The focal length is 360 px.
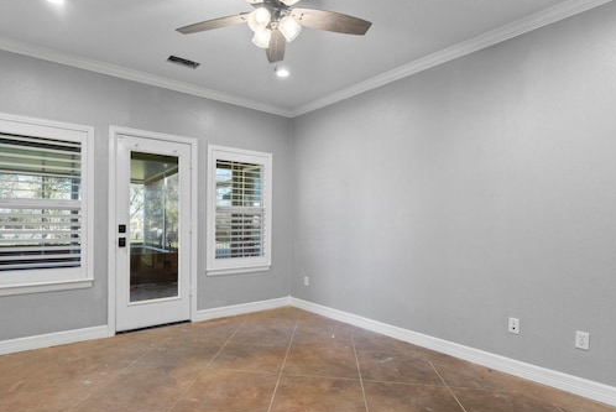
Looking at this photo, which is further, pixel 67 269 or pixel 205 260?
pixel 205 260

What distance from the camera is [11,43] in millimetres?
3097

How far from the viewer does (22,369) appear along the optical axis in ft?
8.91

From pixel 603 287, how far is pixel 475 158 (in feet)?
4.39

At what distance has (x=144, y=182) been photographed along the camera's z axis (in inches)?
155

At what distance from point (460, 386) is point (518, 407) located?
0.39 m

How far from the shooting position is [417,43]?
3.42 metres

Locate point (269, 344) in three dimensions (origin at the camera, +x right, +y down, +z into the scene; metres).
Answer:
(-0.40, 1.40, 3.56)

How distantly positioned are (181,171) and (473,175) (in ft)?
10.2

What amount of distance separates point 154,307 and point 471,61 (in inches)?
162

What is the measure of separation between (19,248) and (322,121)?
12.2ft

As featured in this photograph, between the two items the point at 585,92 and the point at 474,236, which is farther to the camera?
the point at 474,236

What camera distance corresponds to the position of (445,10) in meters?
2.93

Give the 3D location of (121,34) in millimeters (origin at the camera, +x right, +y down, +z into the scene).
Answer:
(-1648, -1513, 3069)

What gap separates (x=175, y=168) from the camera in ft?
13.7

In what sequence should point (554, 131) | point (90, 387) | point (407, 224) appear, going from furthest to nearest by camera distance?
point (407, 224), point (554, 131), point (90, 387)

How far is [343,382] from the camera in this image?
109 inches

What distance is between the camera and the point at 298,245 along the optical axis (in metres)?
5.14

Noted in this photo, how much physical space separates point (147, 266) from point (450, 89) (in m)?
3.69

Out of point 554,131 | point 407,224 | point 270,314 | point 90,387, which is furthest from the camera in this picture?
point 270,314

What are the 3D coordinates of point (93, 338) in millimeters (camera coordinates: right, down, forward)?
(-2226, 1372, 3489)

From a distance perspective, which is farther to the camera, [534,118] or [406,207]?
[406,207]

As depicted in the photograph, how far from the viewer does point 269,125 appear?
5101 millimetres
